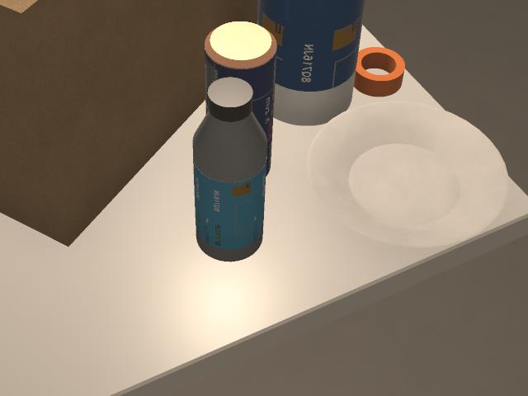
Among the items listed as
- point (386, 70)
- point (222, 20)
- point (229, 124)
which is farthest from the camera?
point (386, 70)

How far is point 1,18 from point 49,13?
29 mm

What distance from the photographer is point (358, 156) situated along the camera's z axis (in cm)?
77.6

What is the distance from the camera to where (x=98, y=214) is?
729 millimetres

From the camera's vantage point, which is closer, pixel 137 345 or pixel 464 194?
pixel 137 345

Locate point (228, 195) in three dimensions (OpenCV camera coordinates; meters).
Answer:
(-0.025, -0.002, 0.645)

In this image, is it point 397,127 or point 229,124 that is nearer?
point 229,124

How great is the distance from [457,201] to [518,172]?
0.943 meters

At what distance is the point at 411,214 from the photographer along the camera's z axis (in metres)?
0.734

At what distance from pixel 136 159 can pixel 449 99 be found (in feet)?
3.686

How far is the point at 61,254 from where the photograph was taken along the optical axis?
702mm

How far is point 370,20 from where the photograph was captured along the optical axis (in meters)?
1.921

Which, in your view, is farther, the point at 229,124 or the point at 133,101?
the point at 133,101

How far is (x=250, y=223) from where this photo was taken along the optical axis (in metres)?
0.676

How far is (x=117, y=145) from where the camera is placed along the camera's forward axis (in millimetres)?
712

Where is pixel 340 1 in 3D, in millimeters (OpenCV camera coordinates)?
(59, -152, 711)

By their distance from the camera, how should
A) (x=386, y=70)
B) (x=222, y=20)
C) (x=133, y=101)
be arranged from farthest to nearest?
(x=386, y=70), (x=222, y=20), (x=133, y=101)

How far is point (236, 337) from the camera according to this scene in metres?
0.657

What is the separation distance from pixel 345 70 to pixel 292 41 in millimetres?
60

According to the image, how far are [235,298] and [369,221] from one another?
12.4cm

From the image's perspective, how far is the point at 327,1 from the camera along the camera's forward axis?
70.7cm

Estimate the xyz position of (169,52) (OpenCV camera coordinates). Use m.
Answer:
(-0.075, -0.115, 0.727)

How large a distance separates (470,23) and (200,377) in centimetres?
143.8
